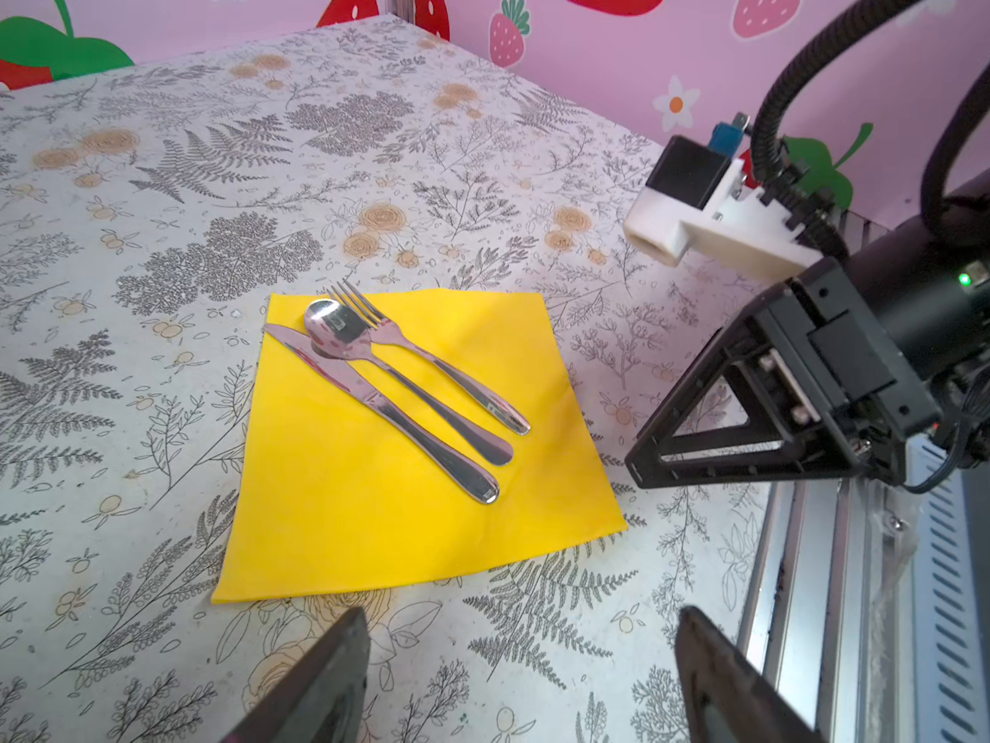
If each object's y is its pixel distance from the top edge of the image, which is farther from zero, the fork at column 388, row 334 or the knife at column 478, row 483? Answer: The knife
Viewing the camera frame correctly, on which side of the gripper is the fork at column 388, row 334, left or right? Answer: Left
For 'the gripper does not have the fork at column 388, row 334 on its ___ side' to be inaccurate in the camera view, which word goes in the blank, left or right? Answer: Left
